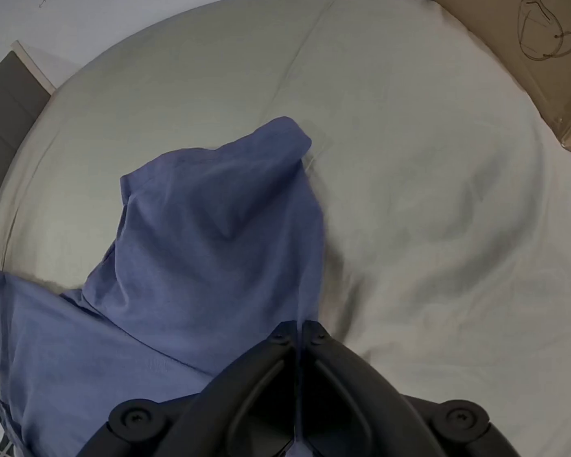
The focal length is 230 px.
The depth of the spot at [161, 163] is 172 mm.
The scene depth at the spot at [390, 355] is 111 mm.
Of the spot at [293, 52] and the spot at [346, 265], the camera is farther from the spot at [293, 52].
Going straight from the spot at [161, 163] to the spot at [293, 52] covers 200 mm.
The spot at [455, 142] has a depth from the camera of 154 mm.
From the lens, the spot at [323, 364] is about 71 mm away.
